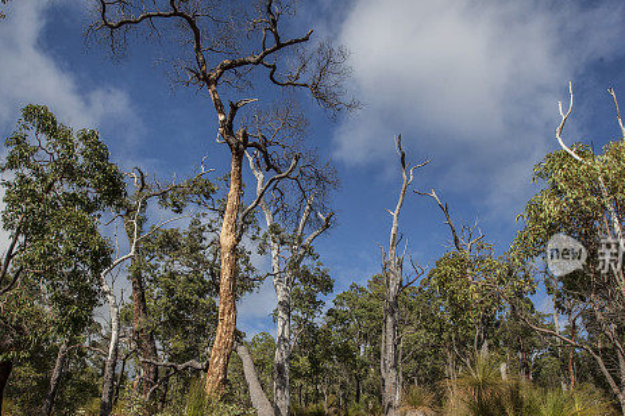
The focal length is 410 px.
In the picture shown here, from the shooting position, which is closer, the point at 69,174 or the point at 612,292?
the point at 612,292

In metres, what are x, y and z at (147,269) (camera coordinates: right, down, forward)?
(-6.22, 2.42, 15.16)

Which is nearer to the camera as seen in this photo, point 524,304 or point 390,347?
point 524,304

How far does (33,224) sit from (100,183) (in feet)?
5.45

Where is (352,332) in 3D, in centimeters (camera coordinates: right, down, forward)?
(296, 942, 2944)

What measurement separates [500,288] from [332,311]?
19.3 meters

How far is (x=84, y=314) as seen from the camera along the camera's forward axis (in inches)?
328

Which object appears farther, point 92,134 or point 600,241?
point 92,134

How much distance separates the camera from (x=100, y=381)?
26.6m

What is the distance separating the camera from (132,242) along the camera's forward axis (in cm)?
1345

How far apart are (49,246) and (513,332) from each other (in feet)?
73.1

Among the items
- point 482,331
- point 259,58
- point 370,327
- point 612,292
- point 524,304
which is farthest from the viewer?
point 370,327

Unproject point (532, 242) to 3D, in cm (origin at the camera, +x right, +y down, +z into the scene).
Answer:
(377, 65, 707)

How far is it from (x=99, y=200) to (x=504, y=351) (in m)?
25.8

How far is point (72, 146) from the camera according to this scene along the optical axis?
934cm

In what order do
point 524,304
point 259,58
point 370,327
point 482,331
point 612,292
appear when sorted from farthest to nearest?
1. point 370,327
2. point 482,331
3. point 259,58
4. point 524,304
5. point 612,292

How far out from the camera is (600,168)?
626 cm

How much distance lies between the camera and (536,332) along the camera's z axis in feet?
23.1

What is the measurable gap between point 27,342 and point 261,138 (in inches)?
321

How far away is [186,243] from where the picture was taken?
16.2 metres

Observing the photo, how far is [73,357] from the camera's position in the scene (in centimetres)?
1094

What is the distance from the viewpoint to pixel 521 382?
735cm

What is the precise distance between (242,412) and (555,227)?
6267 millimetres
